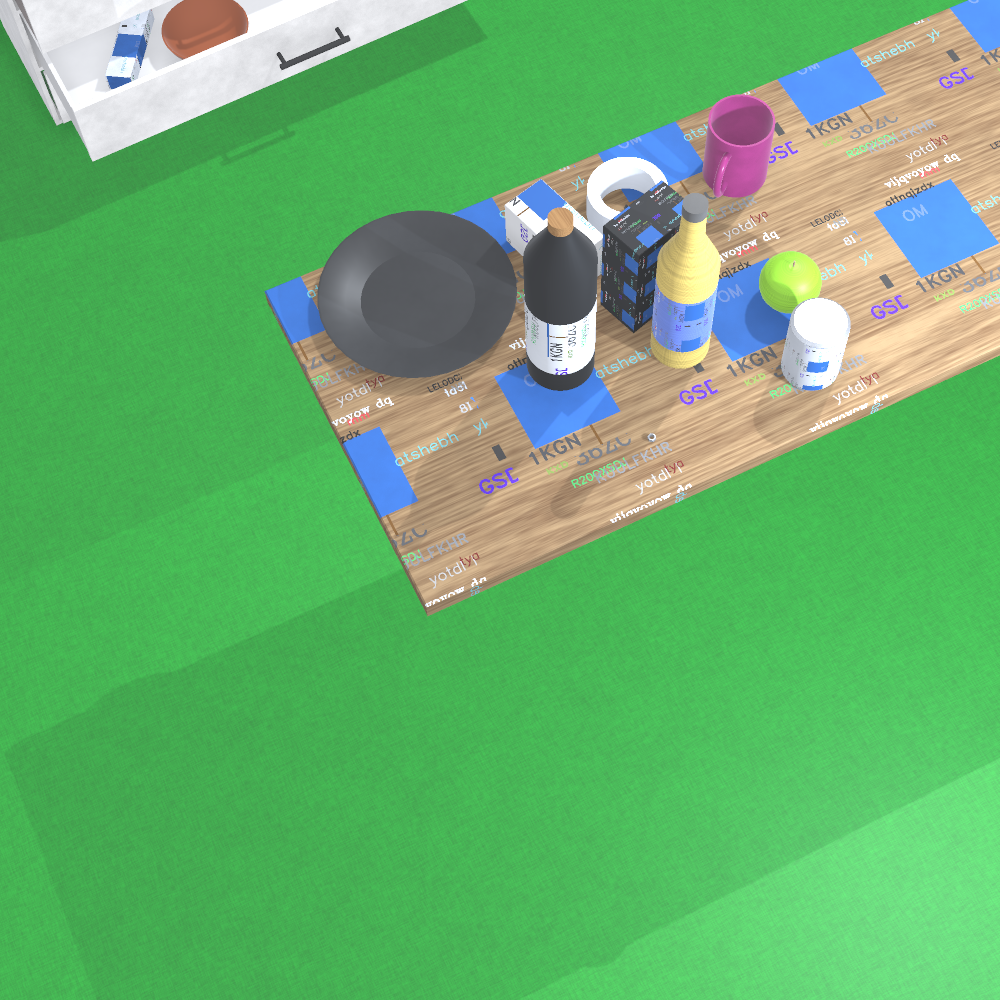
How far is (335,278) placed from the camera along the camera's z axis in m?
2.330

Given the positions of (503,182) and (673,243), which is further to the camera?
(503,182)

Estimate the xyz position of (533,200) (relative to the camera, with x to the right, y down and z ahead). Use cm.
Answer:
(4.4, -39.0, 229.6)

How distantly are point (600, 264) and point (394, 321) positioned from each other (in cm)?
28.1

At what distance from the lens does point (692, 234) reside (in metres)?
2.046

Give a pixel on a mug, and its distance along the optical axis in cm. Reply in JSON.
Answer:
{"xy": [738, 161], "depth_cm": 231.9}

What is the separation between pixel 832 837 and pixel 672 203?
41.45 inches

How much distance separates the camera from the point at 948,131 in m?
2.428

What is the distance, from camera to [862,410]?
223.9 cm

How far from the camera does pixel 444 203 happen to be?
3.236 meters

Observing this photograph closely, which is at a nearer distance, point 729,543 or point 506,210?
point 506,210

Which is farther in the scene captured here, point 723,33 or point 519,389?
point 723,33

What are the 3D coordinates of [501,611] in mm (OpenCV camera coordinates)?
(2, 181, 2862)

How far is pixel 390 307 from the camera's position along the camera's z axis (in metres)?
2.320

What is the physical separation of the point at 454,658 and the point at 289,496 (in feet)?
1.342

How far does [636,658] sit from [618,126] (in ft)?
3.512

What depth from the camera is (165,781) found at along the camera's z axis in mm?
2748

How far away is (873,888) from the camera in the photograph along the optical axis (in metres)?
2.638
